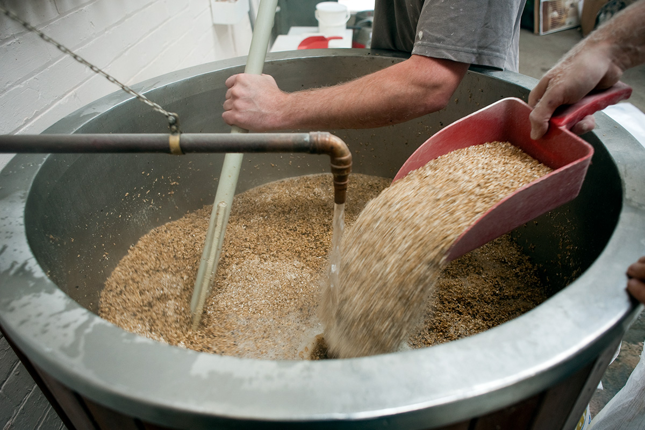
What's the biggest dimension of the scoop handle at pixel (590, 105)? Roughly is fine.
5 inches.
